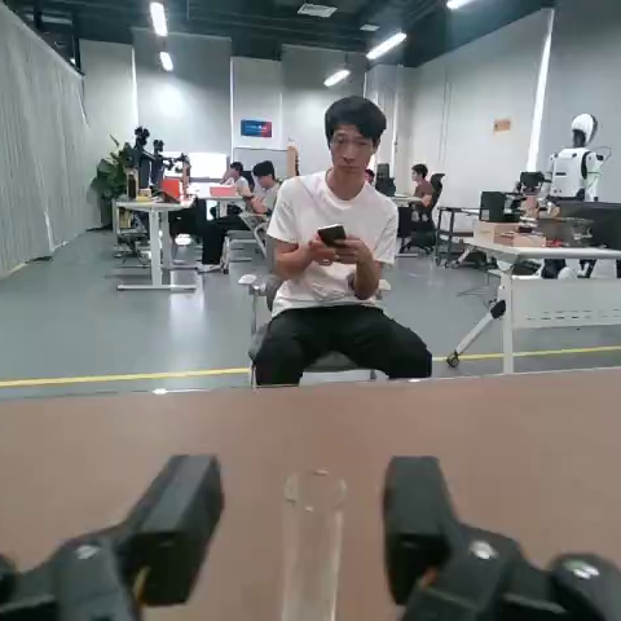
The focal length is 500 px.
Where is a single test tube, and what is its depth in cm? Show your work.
Position in the image: (311, 531)
Opposite edges: (283, 544), (342, 546)
Size in the image = sqrt((342 - 283)^2 + (546 - 544)^2) = 59 px
Physical size: about 1.7 cm
Depth = focal length * physical size / size in the image = 500 * 1.7 / 59 = 14.4 cm
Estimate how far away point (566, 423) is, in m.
0.587
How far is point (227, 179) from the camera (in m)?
5.847
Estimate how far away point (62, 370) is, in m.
2.563
